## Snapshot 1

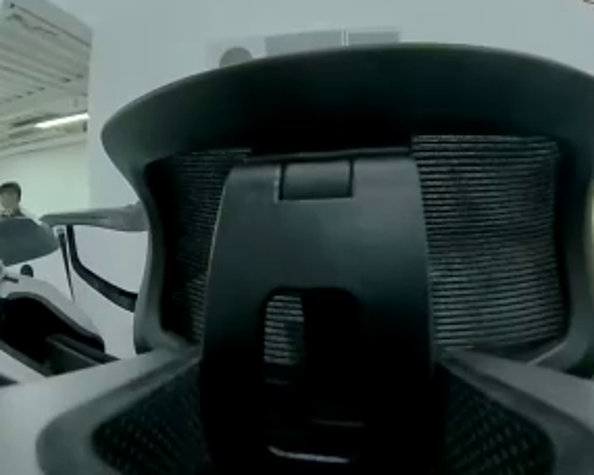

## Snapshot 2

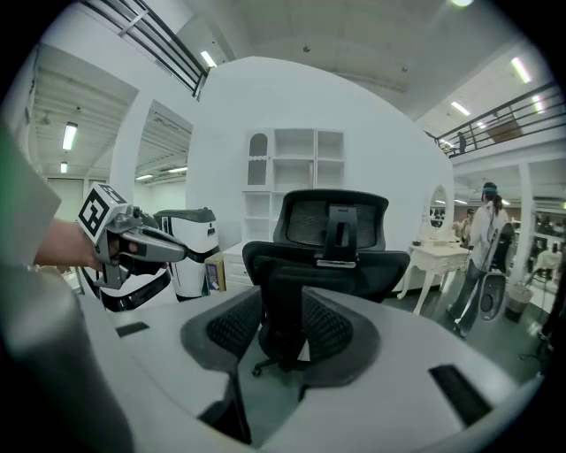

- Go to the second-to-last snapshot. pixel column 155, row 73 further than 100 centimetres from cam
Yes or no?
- Yes.
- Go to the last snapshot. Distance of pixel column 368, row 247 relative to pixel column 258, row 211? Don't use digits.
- One hundred fourteen centimetres.
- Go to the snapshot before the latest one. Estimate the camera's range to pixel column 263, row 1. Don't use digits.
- One hundred forty-eight centimetres.
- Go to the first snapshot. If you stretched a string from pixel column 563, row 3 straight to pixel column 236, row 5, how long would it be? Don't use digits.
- Two hundred fourteen centimetres.
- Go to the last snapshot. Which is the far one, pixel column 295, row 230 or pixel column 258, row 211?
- Pixel column 258, row 211.
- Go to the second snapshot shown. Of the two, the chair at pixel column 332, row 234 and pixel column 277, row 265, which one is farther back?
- Pixel column 277, row 265.
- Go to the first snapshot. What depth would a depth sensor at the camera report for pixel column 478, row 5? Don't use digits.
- One hundred thirty-five centimetres.
